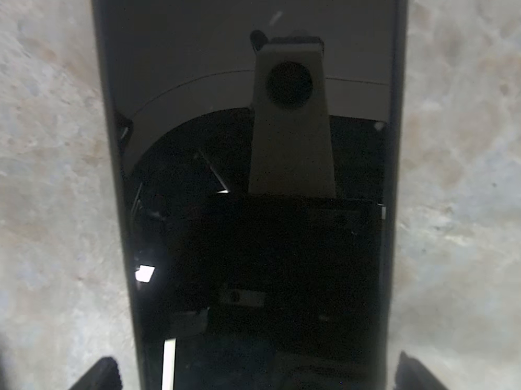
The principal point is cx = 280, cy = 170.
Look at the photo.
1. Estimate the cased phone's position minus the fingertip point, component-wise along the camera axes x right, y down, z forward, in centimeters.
(0.0, -4.8, 0.4)
